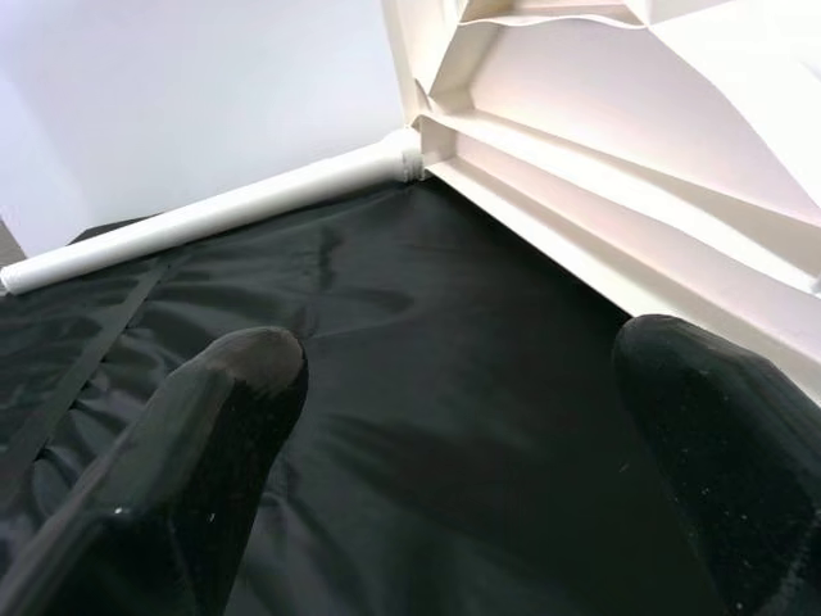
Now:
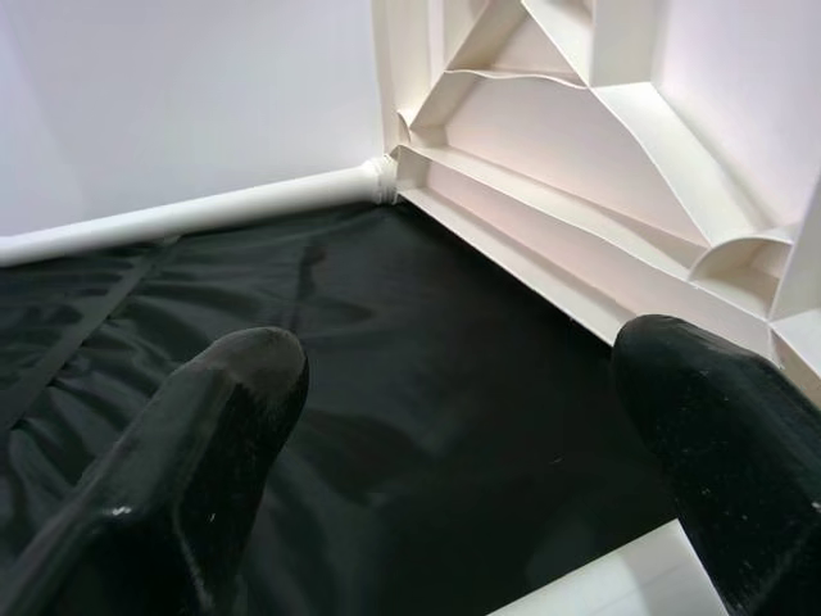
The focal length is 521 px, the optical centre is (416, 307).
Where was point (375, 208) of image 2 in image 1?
[402, 186]
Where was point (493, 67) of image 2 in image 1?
[517, 9]
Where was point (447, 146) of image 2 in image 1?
[474, 111]
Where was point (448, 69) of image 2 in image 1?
[462, 21]
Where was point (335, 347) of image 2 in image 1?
[363, 346]
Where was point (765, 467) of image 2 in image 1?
on the gripper
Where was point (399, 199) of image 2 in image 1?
[427, 175]
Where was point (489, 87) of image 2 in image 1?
[515, 36]
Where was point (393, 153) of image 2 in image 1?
[414, 124]
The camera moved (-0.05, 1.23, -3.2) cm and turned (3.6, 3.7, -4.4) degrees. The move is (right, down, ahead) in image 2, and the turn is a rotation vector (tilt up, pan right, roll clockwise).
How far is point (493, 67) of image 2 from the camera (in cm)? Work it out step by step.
In image 1: (517, 9)
Lens distortion: small
Corrected for the turn = (517, 9) rotated by (-3.6, -3.7, 4.4) degrees = (500, 61)
Disparity in x = 500 - 493 = 7 px, too small to triangulate
Estimated depth ≈ 34.9 cm
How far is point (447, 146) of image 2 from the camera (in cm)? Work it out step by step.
In image 1: (474, 111)
Lens distortion: small
Corrected for the turn = (474, 111) rotated by (-3.6, -3.7, 4.4) degrees = (453, 152)
Disparity in x = 453 - 447 = 6 px, too small to triangulate
Estimated depth ≈ 45.3 cm
